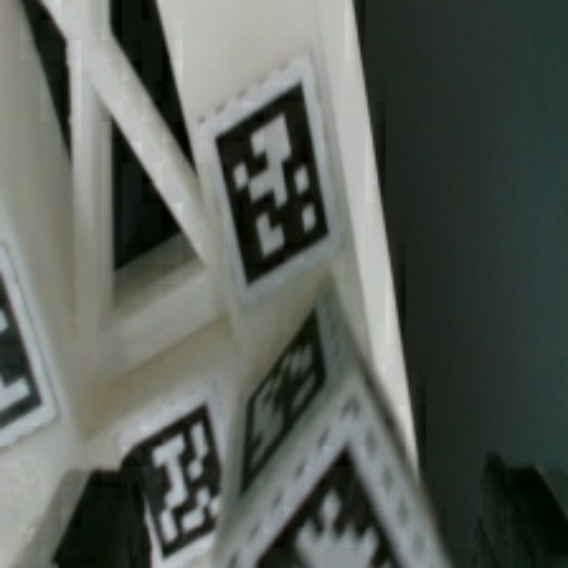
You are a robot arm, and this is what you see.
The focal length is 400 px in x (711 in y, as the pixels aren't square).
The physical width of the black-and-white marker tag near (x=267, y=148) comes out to 2.3 cm.
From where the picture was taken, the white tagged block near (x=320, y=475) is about 6.4 cm away.
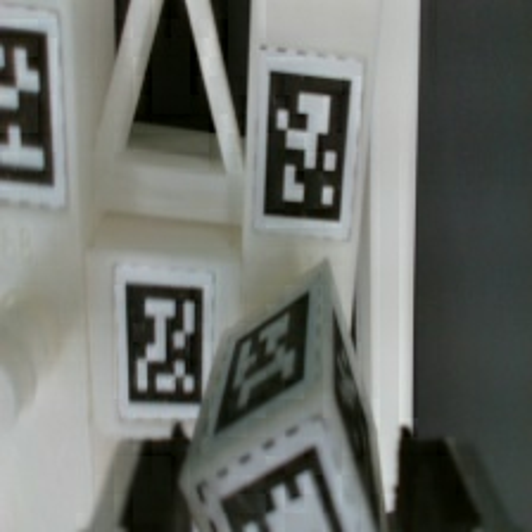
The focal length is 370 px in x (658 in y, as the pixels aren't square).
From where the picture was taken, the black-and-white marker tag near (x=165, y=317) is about 10.8 cm away.
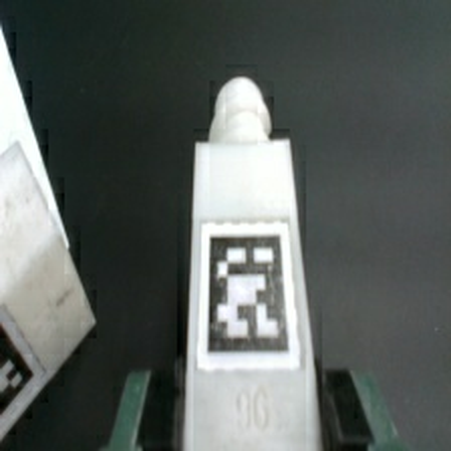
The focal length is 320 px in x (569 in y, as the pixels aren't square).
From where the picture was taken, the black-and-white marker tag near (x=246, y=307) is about 7.1 cm away.
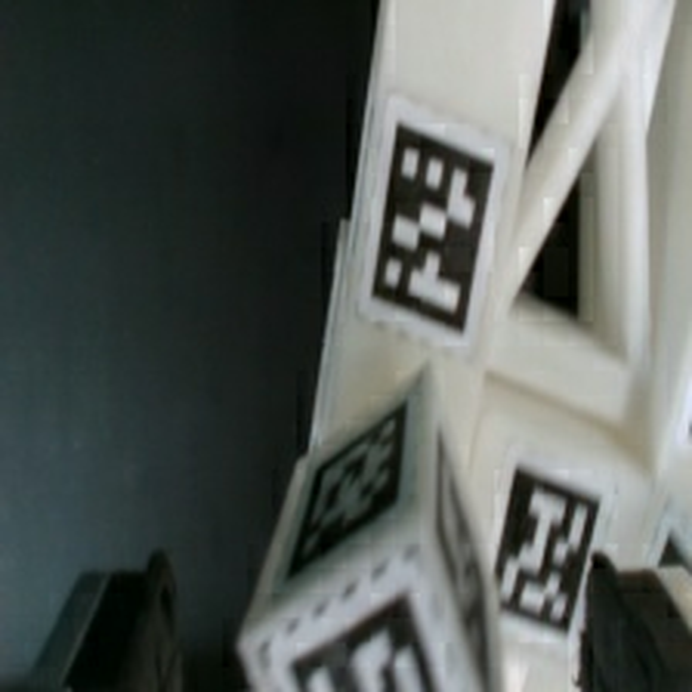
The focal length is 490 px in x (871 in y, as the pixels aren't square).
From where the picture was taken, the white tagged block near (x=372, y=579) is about 6.9 cm away.
